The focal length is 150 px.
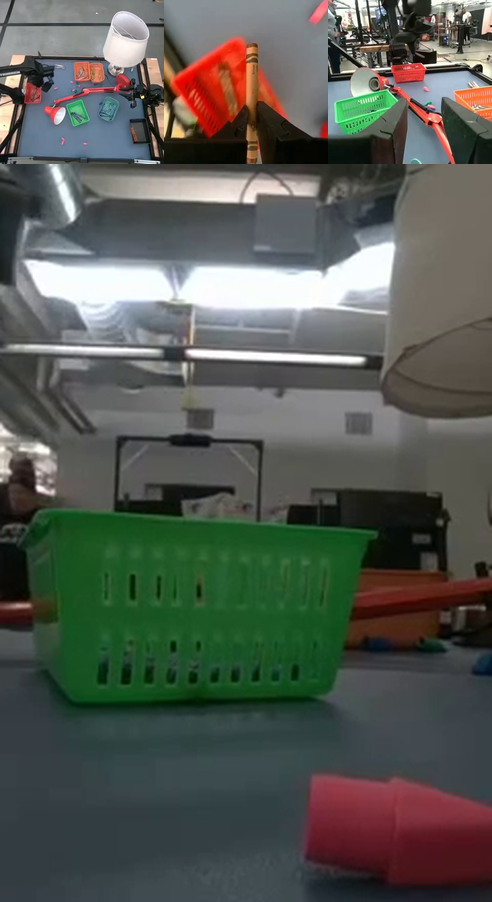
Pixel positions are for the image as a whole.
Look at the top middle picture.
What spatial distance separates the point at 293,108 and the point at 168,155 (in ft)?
0.774

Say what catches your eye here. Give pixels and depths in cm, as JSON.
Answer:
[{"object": "brown crayon", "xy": [252, 86], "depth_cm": 9.9}]

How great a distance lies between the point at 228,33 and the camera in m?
0.219

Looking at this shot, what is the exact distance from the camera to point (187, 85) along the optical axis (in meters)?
0.210

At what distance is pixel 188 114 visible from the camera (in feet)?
0.823

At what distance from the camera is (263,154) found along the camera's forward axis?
70 millimetres

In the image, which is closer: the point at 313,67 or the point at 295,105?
the point at 313,67

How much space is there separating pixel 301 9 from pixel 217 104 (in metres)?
0.188

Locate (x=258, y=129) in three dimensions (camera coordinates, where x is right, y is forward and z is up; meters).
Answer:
(0.006, 0.076, -0.024)

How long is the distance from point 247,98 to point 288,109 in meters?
0.170

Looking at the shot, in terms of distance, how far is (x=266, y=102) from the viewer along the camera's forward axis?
0.238m

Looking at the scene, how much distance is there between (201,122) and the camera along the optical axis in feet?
0.691

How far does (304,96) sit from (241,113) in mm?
181

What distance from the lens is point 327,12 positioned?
19.6 centimetres

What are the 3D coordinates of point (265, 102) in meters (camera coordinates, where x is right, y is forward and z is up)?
(0.031, 0.238, -0.032)

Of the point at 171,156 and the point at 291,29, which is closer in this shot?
the point at 171,156

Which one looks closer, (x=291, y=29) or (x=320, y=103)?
(x=291, y=29)

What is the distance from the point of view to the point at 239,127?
0.067 meters
